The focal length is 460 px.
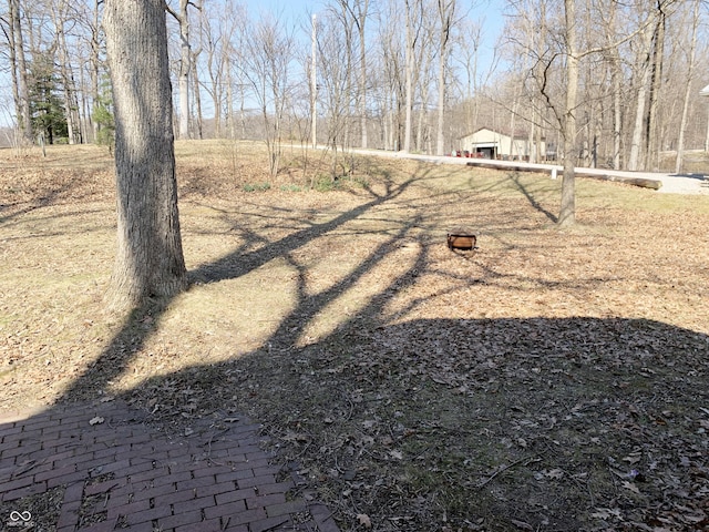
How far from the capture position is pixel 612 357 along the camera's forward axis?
4.30m

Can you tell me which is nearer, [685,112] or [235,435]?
[235,435]

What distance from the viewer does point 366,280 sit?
7.03m

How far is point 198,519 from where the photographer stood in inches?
98.0

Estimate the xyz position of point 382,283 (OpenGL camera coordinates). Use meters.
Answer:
(0.42, -0.26, -6.93)

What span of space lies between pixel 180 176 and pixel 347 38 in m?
8.16

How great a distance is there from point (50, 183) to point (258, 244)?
7.48 meters

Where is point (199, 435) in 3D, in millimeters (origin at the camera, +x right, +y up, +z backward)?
(-1120, -1225, -3369)

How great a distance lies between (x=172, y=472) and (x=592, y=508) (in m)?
2.46

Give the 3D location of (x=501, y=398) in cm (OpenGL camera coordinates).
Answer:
(117, -106, -371)

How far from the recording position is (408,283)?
6914 millimetres

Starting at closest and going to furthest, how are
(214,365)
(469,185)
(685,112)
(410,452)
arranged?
(410,452)
(214,365)
(469,185)
(685,112)

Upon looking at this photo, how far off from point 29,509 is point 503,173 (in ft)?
64.7

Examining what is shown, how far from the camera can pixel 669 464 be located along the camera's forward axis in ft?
9.33

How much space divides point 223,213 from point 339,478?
391 inches

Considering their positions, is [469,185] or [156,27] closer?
[156,27]

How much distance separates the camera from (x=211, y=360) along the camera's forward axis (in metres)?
4.50

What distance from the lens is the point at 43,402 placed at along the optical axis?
382 centimetres

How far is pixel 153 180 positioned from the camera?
5.10 meters

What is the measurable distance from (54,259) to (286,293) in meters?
3.81

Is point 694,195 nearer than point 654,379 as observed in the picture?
No

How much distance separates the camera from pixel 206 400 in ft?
12.7

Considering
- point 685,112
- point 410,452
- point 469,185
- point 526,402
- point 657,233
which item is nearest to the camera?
point 410,452
